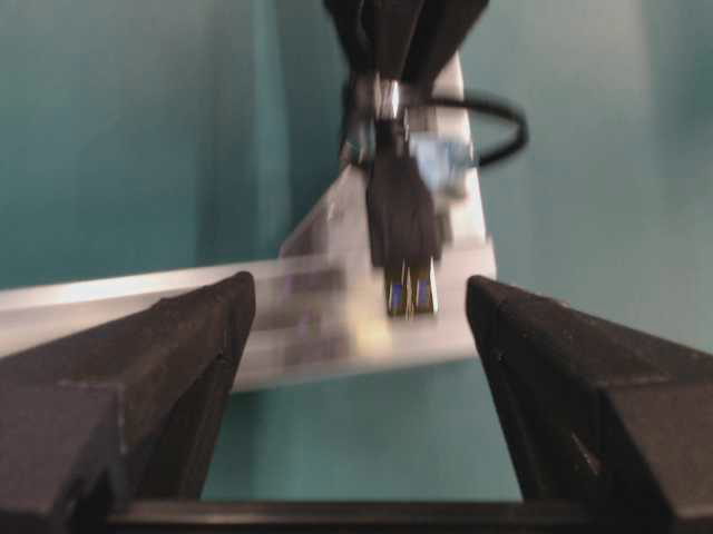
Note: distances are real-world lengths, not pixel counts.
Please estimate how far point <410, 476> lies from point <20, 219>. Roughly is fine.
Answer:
It's about 14 centimeters.
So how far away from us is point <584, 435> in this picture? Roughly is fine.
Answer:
About 10 centimeters.
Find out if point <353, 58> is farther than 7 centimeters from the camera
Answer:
yep
